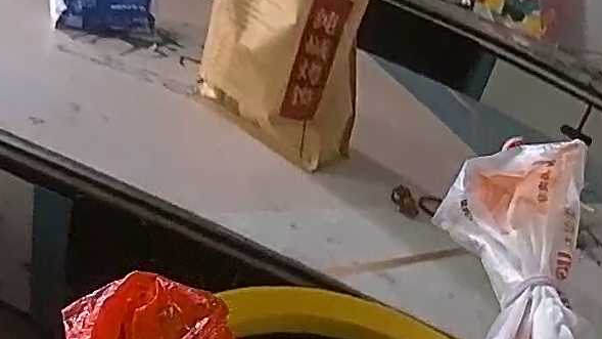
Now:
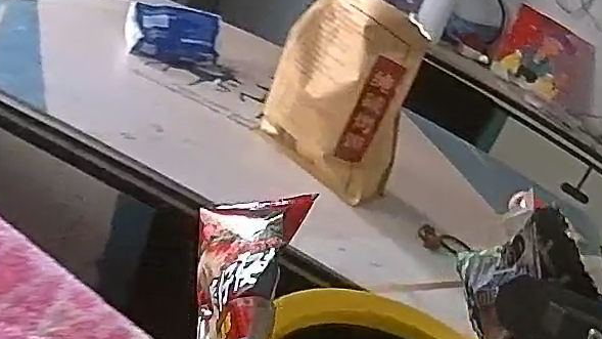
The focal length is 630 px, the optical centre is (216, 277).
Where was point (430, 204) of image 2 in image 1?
[406, 161]
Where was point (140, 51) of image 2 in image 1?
[65, 25]
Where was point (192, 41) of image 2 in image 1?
[124, 7]
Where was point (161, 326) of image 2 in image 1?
hidden
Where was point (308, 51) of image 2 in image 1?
out of view
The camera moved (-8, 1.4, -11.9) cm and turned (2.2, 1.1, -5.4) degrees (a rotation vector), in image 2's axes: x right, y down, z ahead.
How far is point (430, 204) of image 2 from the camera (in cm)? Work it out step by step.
Match in image 1: (406, 161)
Lens distortion: too large to triangulate
Depth ≈ 89.7 cm
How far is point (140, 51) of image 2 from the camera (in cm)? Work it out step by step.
Match in image 1: (65, 25)
Lens distortion: too large to triangulate
Depth ≈ 100.0 cm
